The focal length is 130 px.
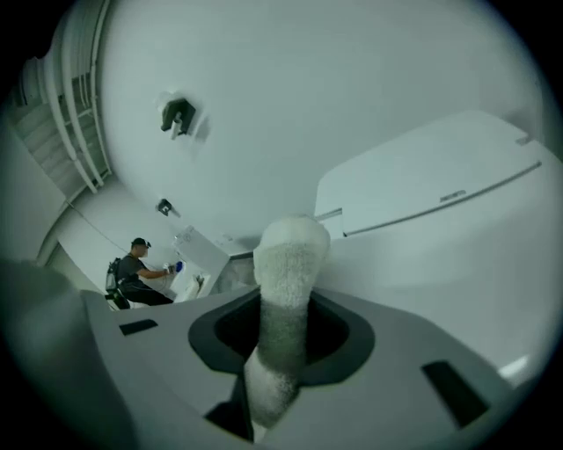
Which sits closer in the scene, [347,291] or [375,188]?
[347,291]

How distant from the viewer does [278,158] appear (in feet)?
1.661

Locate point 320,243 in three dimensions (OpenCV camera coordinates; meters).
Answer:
(0.027, 0.015, 0.092)

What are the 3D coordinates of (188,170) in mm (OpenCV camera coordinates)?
(-592, -330, 715)

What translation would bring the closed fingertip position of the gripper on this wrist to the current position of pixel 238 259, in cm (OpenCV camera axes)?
(-52.3, 40.4, 146.1)

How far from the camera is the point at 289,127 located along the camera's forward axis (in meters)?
0.406

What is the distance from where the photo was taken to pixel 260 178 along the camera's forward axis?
1.993 feet

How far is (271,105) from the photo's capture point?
14.22 inches

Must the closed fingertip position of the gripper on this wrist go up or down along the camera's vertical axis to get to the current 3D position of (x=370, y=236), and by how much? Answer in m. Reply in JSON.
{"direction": "up", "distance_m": 0.038}

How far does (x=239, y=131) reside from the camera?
46.1cm

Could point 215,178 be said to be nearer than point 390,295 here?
No

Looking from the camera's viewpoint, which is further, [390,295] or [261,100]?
[261,100]

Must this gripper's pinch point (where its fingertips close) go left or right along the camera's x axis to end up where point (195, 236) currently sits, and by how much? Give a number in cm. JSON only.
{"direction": "left", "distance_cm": 48.6}

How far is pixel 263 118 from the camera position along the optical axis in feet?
1.320

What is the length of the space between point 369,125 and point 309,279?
1.595ft

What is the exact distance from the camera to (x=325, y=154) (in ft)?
1.436

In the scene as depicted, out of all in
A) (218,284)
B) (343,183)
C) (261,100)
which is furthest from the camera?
(218,284)

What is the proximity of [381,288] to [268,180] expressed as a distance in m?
0.588

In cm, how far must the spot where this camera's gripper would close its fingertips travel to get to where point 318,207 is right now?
16.0

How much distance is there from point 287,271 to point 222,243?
1.451 m

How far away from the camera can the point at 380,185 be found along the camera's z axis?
0.157 meters

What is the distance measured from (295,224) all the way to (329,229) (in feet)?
0.335

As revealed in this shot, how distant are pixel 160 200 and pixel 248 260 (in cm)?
116.3

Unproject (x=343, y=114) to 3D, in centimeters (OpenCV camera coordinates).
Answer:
(19.0, -33.4, 32.3)

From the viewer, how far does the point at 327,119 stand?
0.349 m

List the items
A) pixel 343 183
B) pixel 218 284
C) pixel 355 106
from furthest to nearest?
pixel 218 284 → pixel 355 106 → pixel 343 183

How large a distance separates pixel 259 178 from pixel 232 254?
1188mm
